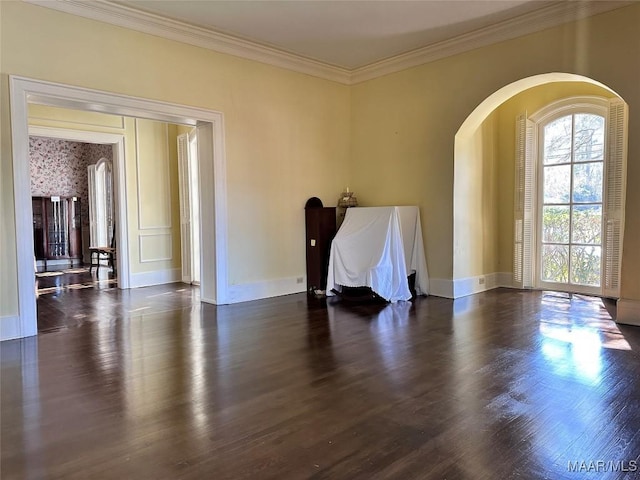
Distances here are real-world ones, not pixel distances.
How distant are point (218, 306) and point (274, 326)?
4.01ft

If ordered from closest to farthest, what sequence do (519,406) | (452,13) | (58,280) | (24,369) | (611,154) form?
(519,406) < (24,369) < (452,13) < (611,154) < (58,280)

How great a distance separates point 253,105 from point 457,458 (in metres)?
4.74

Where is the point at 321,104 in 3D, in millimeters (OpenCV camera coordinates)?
(21, -1920, 6383)

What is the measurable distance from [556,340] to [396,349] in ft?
4.50

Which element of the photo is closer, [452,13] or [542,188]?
[452,13]

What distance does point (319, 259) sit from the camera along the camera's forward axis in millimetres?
6020

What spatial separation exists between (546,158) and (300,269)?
12.1 ft

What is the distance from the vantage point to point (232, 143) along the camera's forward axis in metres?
5.45

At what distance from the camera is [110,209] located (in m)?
9.96

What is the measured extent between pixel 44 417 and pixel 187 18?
3.99 metres

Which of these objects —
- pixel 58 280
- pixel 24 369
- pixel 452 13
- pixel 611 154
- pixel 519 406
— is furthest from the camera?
pixel 58 280

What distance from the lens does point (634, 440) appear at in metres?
2.09

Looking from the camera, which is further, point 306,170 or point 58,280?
point 58,280

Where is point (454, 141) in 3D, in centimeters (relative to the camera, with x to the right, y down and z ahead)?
(165, -121, 554)

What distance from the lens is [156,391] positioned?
2.76m

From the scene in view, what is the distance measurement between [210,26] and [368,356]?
3.88 meters

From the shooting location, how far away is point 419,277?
5820mm

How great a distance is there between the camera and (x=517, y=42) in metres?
4.95

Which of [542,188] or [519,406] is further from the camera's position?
[542,188]

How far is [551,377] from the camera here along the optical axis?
2912mm

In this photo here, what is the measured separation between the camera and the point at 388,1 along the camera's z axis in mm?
4367

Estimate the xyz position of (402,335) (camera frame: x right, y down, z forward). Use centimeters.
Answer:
(72, 84, 395)
